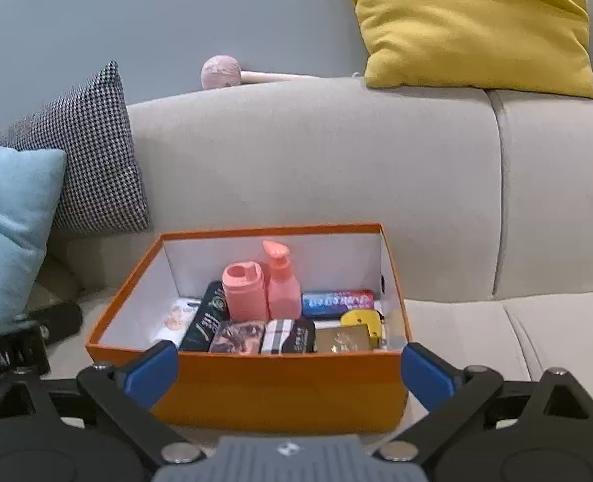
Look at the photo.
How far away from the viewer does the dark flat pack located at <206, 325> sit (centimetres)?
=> Approximately 43.6 cm
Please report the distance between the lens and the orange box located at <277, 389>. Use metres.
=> Approximately 0.295 m
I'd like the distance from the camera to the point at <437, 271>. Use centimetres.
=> Approximately 47.1 cm
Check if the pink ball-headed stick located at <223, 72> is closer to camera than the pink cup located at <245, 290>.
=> No
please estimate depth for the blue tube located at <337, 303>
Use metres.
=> Approximately 0.475 m
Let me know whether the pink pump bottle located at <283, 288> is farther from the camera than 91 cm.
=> No
